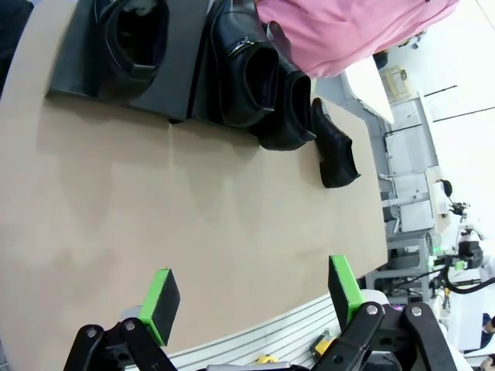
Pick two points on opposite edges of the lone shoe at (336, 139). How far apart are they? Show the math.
Real size ~ 9.6 cm
Opposite edges: (316, 145), (349, 137)
Size in pixels = sqrt((349 - 316)**2 + (145 - 137)**2) = 34 px
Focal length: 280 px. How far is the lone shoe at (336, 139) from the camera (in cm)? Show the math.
Depth = focal length * real size / size in pixels = 280 * 9.6 / 34 = 79.1 cm
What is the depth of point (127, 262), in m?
0.372
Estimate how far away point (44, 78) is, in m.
0.316
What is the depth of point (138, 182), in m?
0.409
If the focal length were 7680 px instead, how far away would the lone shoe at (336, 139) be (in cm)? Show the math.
Depth = focal length * real size / size in pixels = 7680 * 9.6 / 34 = 2168.5 cm
